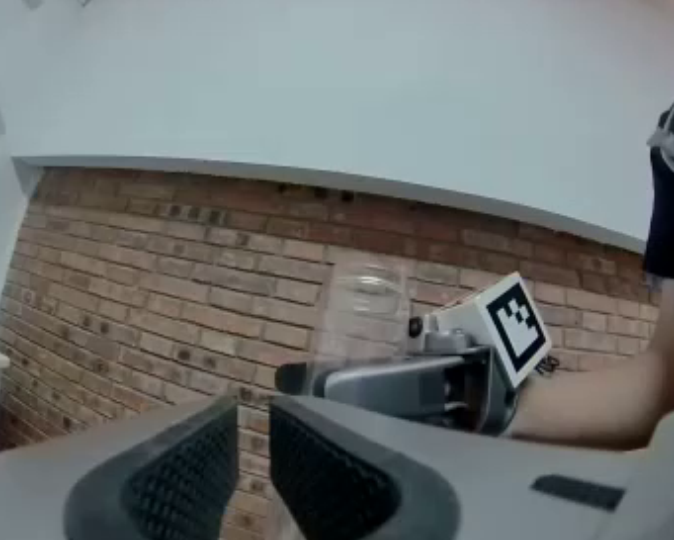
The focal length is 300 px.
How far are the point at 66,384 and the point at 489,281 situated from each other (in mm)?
1282

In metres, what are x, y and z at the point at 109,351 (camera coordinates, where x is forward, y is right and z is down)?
(0.689, -0.645, 0.249)

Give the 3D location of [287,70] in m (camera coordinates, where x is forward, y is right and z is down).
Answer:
(0.724, -0.113, -0.553)

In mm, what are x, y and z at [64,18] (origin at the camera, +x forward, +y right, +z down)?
(676, -1073, -1093)

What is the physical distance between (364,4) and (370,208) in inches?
26.83

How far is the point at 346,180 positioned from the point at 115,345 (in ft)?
2.589

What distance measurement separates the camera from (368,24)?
77.2 cm

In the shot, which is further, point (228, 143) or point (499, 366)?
point (228, 143)

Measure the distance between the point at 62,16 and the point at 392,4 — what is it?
1.333 m

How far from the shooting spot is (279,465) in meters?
0.102

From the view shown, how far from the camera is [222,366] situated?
0.711 meters

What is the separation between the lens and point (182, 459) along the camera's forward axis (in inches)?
2.64

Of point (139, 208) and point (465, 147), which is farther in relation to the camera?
point (139, 208)

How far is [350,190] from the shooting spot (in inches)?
32.44

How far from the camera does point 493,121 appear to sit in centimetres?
72.7

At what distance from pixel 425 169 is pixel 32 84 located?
142.3 cm

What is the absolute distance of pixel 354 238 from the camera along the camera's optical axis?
2.617 feet

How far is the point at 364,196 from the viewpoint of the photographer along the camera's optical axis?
2.695 feet

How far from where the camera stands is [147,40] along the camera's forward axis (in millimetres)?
737

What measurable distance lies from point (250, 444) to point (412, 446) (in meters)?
0.755

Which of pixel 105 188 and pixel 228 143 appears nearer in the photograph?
pixel 228 143
